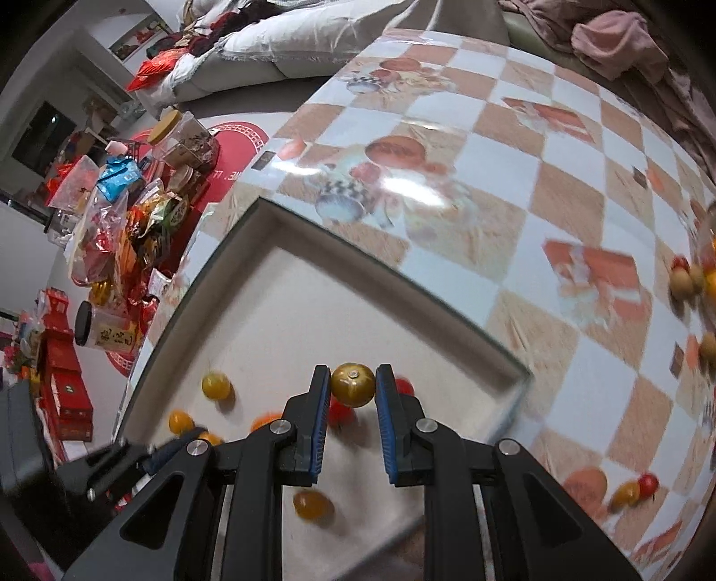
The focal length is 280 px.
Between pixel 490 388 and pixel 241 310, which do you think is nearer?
pixel 490 388

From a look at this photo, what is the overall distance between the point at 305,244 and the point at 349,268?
0.138 feet

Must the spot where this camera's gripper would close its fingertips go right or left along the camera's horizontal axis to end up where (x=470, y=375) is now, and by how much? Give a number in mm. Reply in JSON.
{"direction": "right", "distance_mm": 68}

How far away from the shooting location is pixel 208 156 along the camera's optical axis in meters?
0.558

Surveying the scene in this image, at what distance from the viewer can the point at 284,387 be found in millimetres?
173

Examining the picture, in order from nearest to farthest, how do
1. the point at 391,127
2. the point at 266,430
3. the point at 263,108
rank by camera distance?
the point at 266,430 < the point at 391,127 < the point at 263,108

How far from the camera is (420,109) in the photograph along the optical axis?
0.210m

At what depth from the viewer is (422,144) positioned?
19.7cm

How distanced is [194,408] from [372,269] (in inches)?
7.00

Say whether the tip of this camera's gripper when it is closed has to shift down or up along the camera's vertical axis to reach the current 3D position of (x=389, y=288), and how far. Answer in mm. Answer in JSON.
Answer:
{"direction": "up", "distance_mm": 47}

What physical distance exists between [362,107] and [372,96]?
2.1 centimetres

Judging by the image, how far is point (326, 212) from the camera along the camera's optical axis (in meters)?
0.204

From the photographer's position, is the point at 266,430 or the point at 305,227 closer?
the point at 266,430

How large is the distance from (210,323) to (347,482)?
0.521 feet

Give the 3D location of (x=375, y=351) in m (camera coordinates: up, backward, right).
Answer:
(-0.028, -0.165, 0.015)

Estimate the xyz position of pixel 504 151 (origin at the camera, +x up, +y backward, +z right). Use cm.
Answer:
(12.7, -17.6, 12.6)

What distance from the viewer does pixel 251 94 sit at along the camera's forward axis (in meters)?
1.257

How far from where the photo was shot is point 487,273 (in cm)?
15.9

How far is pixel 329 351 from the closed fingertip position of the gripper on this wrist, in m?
0.046

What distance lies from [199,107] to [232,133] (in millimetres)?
1553

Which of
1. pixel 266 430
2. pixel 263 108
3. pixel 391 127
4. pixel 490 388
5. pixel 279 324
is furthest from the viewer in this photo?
pixel 263 108

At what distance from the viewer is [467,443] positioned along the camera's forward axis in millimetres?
73

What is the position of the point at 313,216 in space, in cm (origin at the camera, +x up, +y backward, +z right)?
(6.9, -20.6, -3.0)

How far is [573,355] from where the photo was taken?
0.427 ft

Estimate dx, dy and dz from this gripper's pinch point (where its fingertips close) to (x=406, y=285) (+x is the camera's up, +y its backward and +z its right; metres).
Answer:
(0.047, -0.013, 0.028)

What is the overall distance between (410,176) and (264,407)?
200 mm

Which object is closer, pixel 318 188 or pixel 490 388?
pixel 490 388
